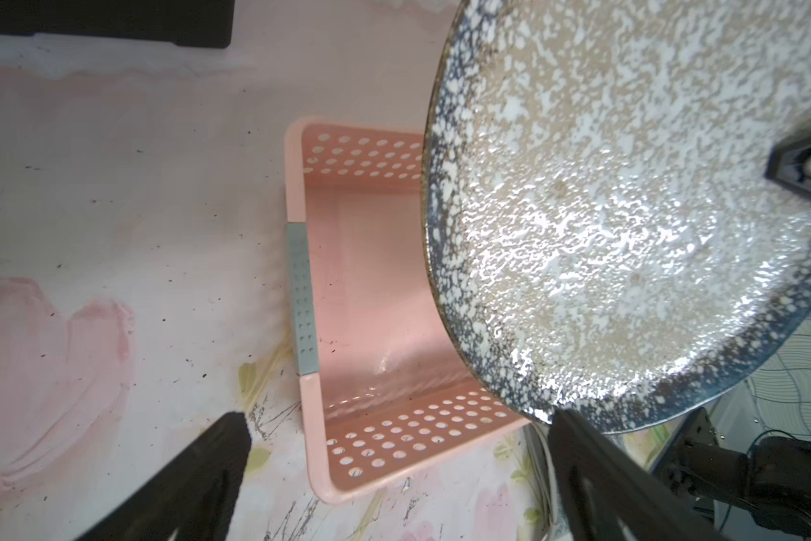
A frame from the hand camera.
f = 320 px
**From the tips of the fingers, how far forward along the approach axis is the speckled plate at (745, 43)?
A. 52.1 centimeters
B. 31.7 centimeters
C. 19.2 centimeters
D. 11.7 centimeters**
D.

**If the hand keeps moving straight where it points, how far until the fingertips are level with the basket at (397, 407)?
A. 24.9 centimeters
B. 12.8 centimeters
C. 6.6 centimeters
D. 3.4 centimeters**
B.

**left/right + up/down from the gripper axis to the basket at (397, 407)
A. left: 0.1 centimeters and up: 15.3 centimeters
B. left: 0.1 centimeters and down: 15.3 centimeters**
B.

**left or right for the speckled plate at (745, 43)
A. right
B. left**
A.

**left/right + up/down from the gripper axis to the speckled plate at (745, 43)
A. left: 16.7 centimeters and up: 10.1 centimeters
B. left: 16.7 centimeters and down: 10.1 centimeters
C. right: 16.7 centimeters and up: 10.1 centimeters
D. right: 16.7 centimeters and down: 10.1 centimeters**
C.

